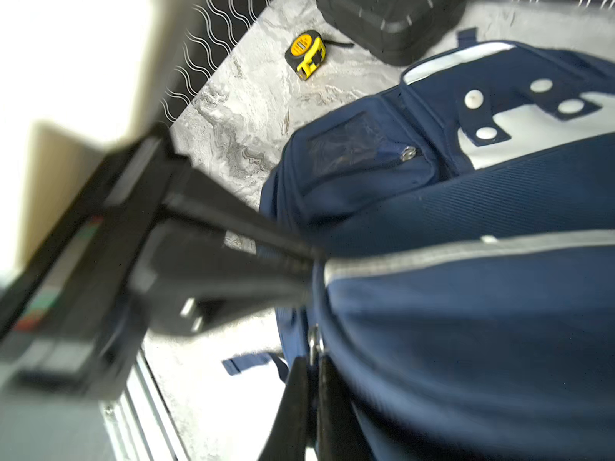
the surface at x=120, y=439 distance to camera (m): 0.367
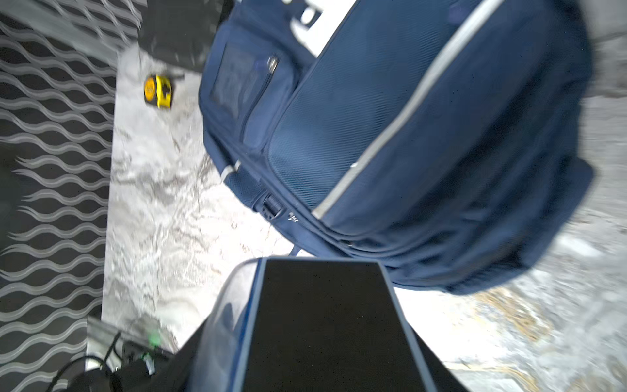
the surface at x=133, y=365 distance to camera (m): 0.462
